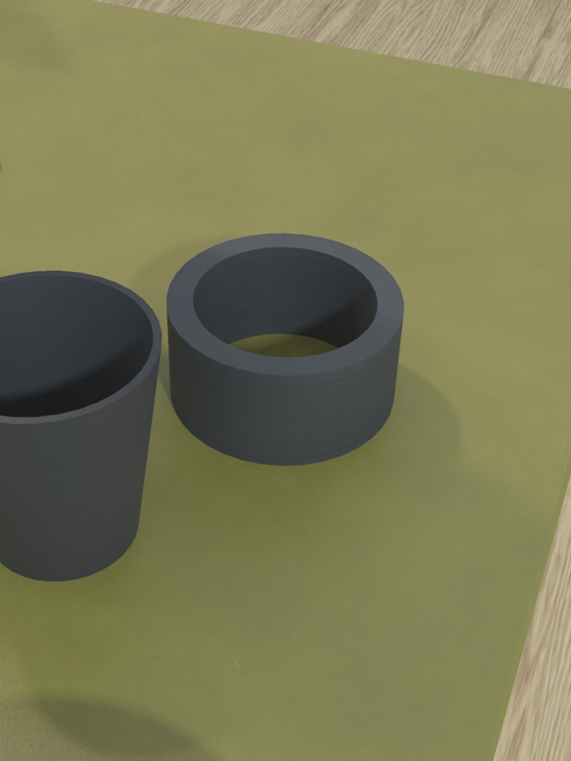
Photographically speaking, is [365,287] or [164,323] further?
[164,323]

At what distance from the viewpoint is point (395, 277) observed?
59.5 centimetres

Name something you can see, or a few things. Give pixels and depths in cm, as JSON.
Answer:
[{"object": "cup", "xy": [83, 451], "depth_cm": 39.3}]

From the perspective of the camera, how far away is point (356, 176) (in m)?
0.667

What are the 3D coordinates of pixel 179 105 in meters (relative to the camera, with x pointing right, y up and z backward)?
(-0.063, 0.164, -0.723)

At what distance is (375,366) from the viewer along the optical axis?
0.479 metres

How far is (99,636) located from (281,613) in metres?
0.065

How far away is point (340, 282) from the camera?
52.9 centimetres

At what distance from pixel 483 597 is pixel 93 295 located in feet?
0.589

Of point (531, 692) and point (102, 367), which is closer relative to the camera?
point (102, 367)

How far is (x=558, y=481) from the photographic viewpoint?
1.607 feet

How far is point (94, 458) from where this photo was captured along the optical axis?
0.399 metres

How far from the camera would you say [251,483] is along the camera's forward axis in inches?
19.07

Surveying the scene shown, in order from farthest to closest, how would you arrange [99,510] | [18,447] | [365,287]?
[365,287]
[99,510]
[18,447]

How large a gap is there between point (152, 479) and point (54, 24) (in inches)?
17.09

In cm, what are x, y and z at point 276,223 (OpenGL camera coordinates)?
(-0.5, 8.2, -62.9)

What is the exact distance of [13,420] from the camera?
0.377 metres

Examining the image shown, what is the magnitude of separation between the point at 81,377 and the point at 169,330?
0.050 metres
